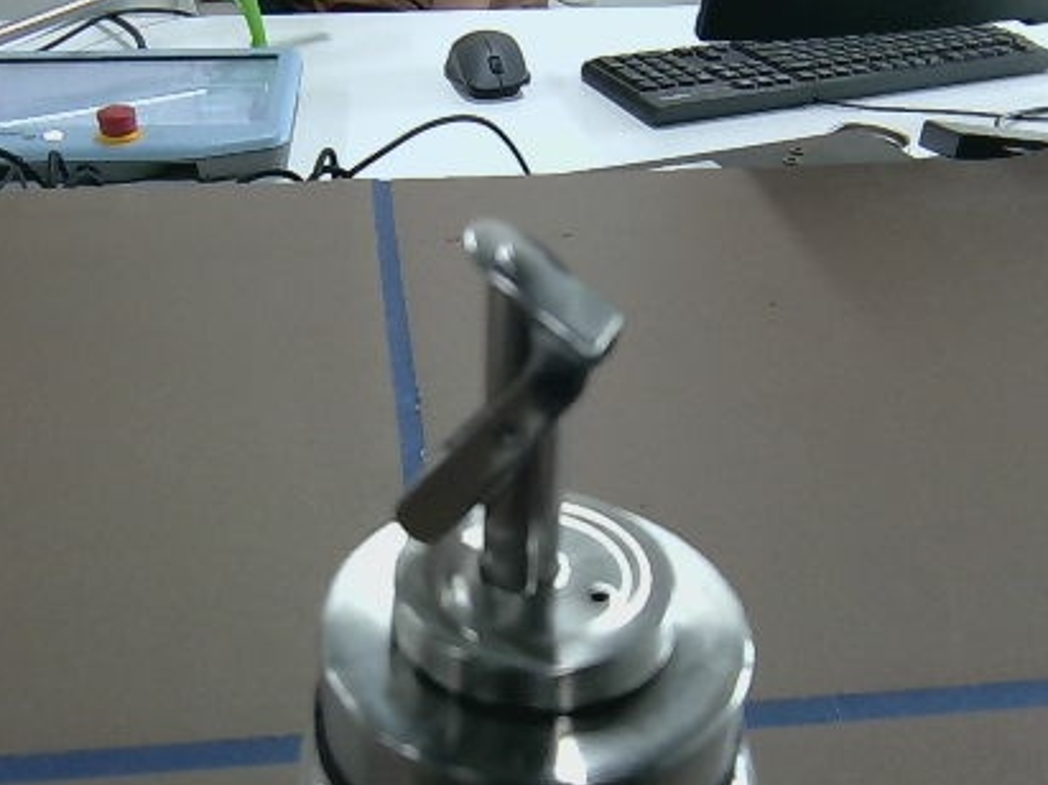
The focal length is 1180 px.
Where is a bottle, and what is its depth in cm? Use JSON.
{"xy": [529, 778], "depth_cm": 12.3}
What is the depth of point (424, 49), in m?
1.149
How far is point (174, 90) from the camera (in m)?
0.975
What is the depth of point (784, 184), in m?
0.653
